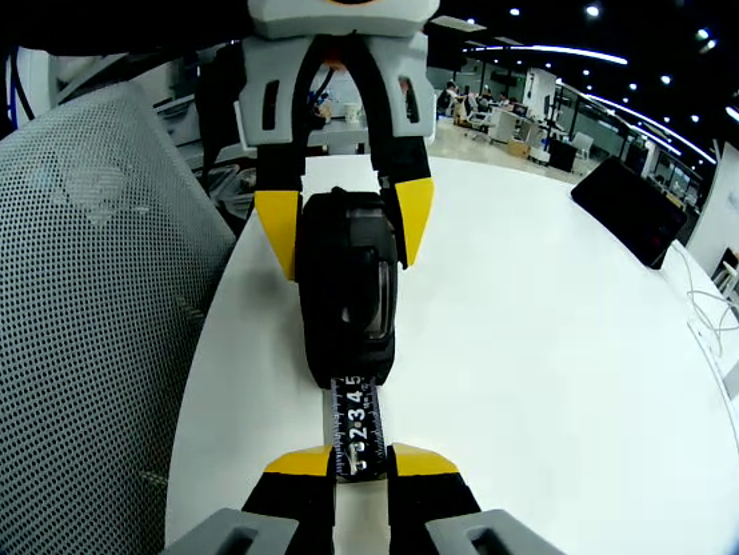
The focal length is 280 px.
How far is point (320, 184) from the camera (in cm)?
34.8
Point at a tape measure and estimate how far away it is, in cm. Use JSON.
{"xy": [359, 439], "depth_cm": 12.3}
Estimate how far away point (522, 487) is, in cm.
10.7
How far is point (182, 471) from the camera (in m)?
0.112
